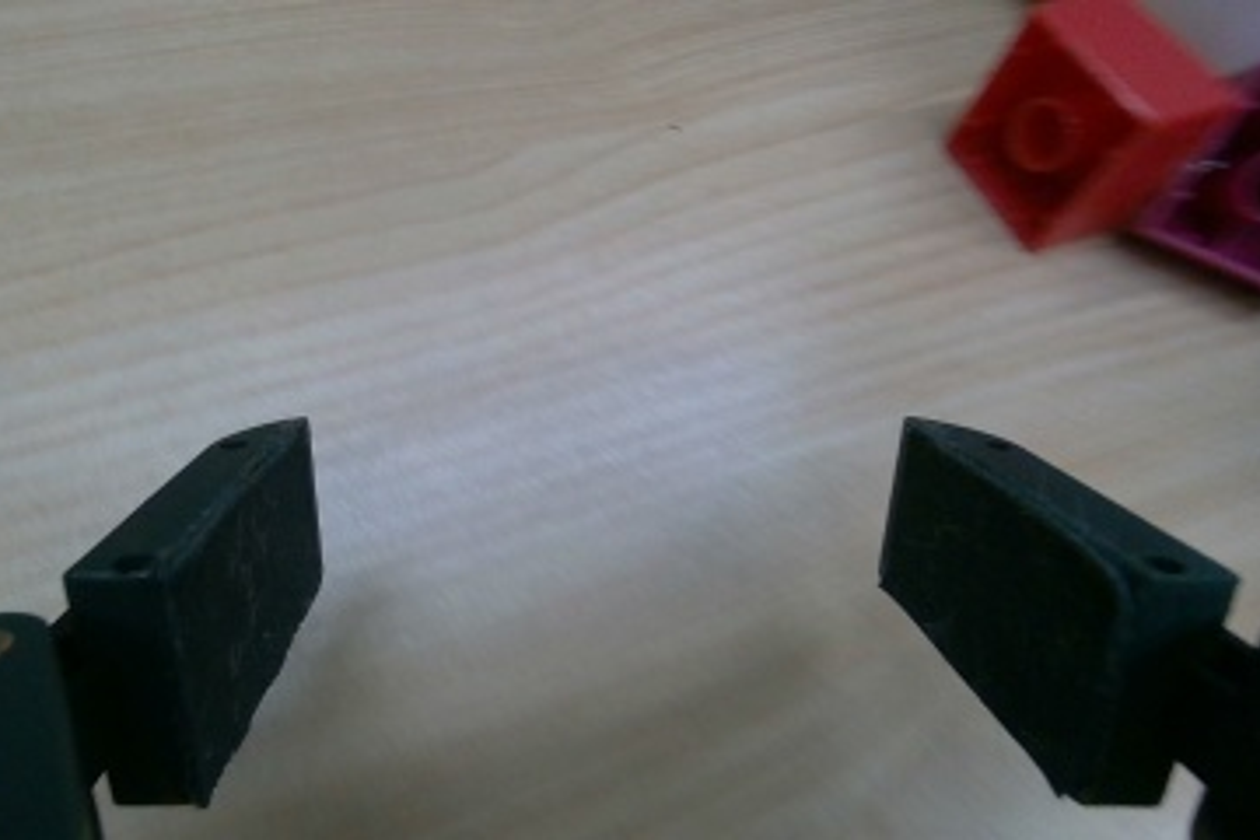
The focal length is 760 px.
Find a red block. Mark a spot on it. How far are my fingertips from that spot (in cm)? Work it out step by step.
Where the fingertips would meet: pixel (593, 471), depth ≈ 11.4 cm
Red block: pixel (1104, 103), depth ≈ 12.7 cm
Ahead = object depth − fingertip depth = 12.7 − 11.4 = 1.3 cm
Right of the fingertips ≈ 8.8 cm
Down from the fingertips ≈ -6.1 cm
Distance = √(ahead² + right² + down²) = √(1.3² + 8.8² + (-6.1)²) = 10.8 cm
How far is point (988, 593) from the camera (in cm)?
7.3
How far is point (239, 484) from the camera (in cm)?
7.2
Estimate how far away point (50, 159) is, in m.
0.148
